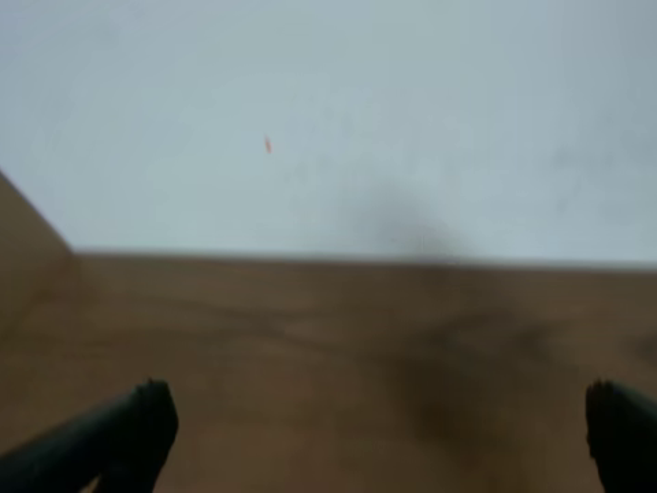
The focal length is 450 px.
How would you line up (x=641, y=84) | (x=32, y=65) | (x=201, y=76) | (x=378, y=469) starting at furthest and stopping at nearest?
(x=32, y=65) → (x=201, y=76) → (x=378, y=469) → (x=641, y=84)

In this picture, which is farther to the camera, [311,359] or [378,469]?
[311,359]

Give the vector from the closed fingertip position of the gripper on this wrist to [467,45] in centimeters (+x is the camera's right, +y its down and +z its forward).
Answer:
(10.0, -19.1, 24.3)

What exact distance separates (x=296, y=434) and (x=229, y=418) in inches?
2.82

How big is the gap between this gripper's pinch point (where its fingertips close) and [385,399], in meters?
0.350

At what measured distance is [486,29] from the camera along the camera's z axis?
1.066 ft

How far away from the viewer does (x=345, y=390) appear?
0.437m

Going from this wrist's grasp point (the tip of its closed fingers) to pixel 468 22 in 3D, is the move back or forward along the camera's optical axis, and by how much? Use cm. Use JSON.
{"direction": "forward", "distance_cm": 23.1}

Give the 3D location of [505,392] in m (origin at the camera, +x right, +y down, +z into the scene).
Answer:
(0.166, 0.137, 0.400)

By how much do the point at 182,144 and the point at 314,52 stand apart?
7.31 inches

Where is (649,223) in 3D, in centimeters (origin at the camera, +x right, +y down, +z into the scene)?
(31.7, -2.2, 40.5)

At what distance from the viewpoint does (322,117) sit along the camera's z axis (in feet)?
1.366

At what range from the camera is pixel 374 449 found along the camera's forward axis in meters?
0.392

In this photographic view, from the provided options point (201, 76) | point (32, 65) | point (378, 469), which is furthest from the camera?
point (32, 65)

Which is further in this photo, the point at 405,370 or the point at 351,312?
the point at 351,312

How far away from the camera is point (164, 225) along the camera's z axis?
0.591m

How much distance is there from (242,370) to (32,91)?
1.166 ft

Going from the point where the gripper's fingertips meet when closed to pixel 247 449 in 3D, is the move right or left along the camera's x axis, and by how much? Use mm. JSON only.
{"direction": "left", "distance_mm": 83}

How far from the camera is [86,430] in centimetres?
7.4

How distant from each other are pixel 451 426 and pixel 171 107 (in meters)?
0.403

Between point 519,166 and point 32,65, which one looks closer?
point 519,166

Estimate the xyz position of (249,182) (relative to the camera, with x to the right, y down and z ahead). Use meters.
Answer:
(-0.085, -0.070, 0.501)

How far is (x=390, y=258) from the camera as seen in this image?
534 millimetres

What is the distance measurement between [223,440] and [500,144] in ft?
1.233

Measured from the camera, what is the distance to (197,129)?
0.465 meters

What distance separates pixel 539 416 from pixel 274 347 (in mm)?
275

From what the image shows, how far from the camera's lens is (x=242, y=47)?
1.275ft
